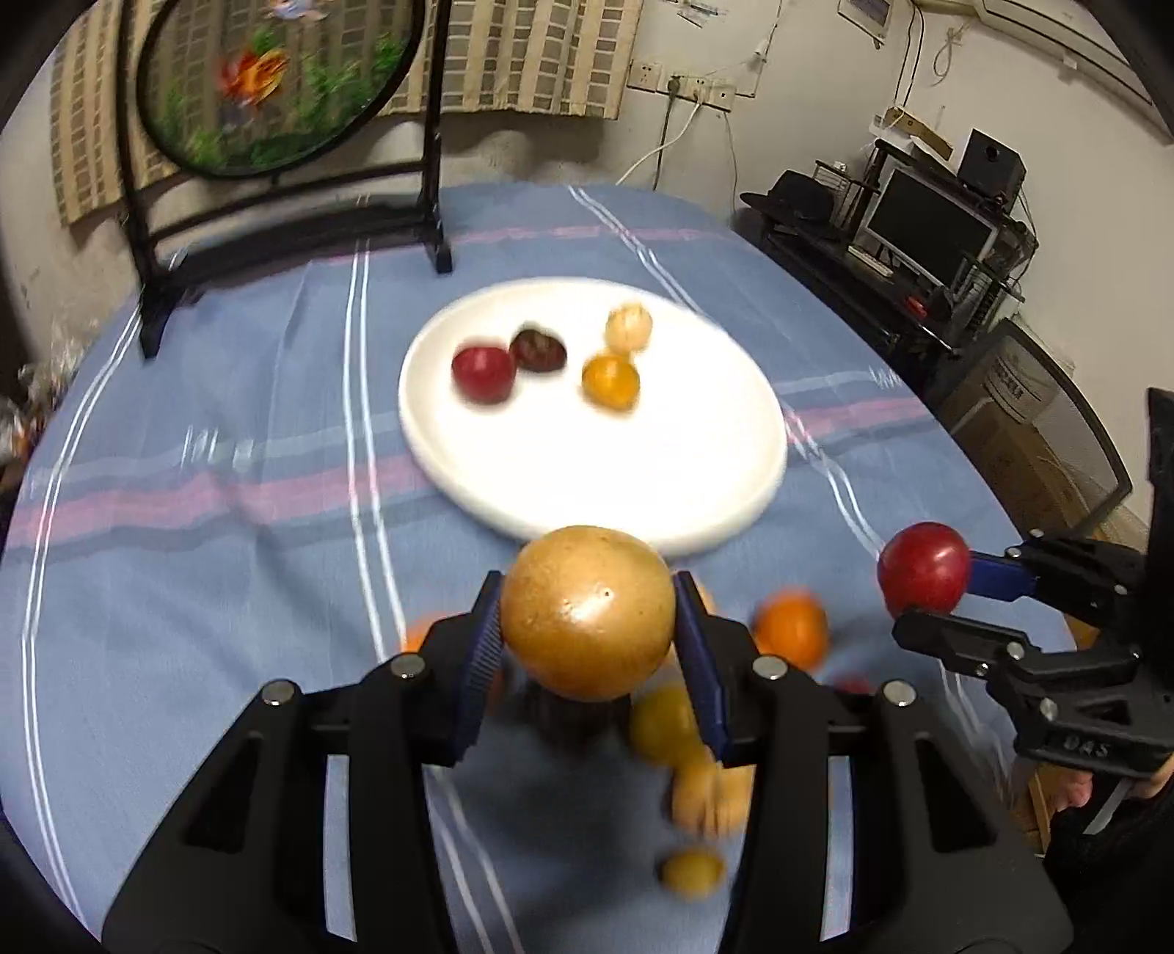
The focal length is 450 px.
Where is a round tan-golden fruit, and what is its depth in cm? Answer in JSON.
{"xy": [588, 609], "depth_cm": 9.7}
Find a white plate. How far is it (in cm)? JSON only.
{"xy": [661, 507], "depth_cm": 26.7}
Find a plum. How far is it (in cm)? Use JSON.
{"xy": [924, 566], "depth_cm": 12.3}
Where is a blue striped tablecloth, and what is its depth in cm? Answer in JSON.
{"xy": [219, 572], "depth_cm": 18.0}
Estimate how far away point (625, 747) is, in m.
0.177
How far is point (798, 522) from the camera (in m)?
0.277
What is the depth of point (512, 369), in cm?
28.1
